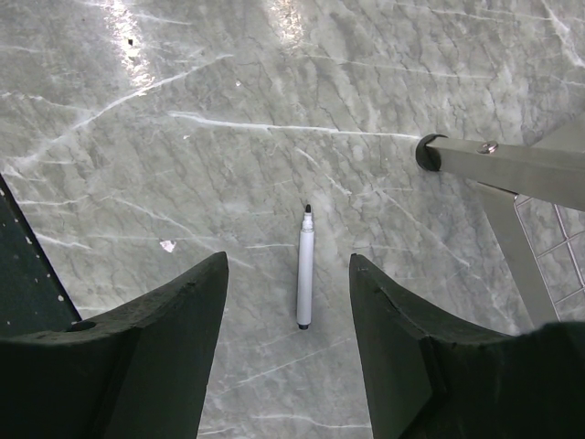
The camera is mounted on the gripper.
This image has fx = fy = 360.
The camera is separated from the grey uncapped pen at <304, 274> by 24.2 cm.
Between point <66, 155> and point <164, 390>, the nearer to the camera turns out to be point <164, 390>.
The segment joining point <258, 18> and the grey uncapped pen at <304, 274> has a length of 15.7 cm.
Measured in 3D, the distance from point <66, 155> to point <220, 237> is 10.1 cm.
